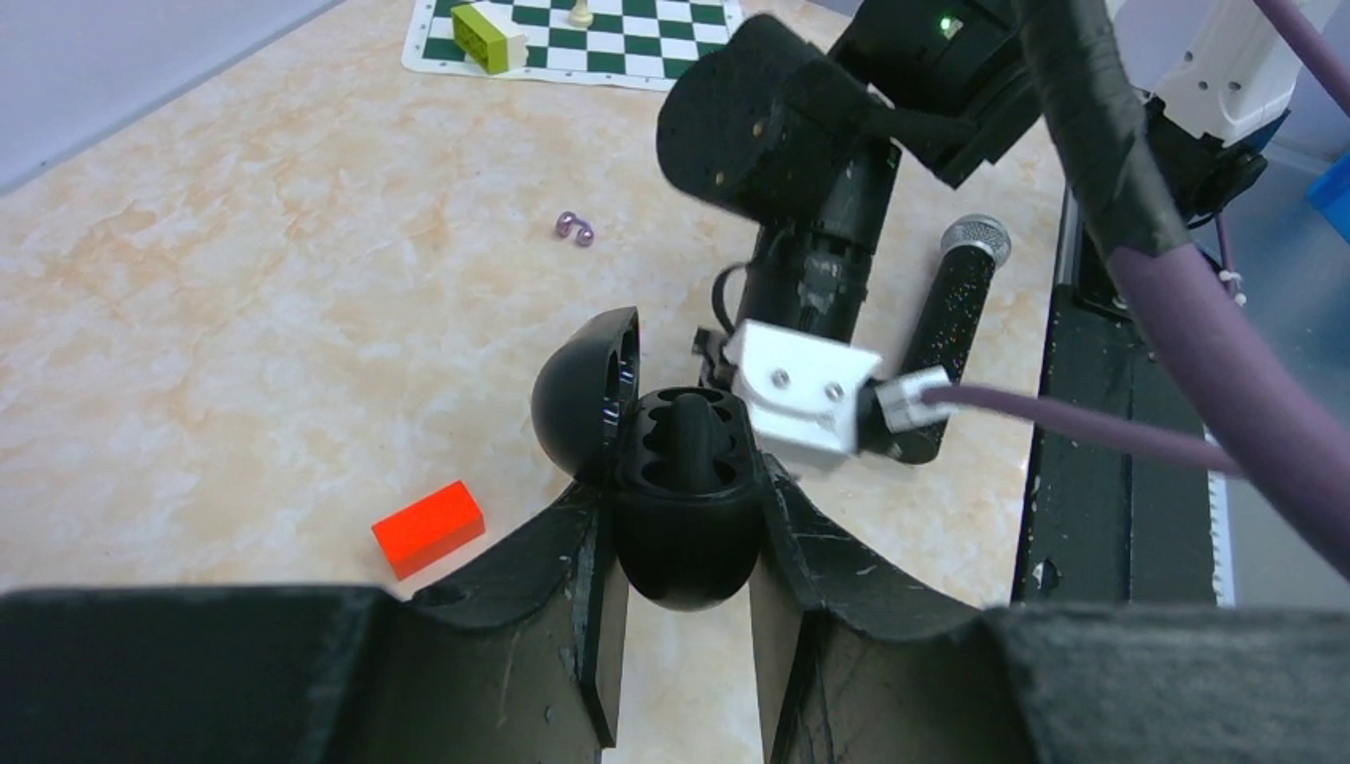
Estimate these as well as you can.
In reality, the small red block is 0.030 meters wide.
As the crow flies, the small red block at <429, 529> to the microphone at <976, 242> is 0.429 meters.
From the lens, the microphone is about 0.518 meters away.
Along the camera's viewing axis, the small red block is 0.350 meters out.
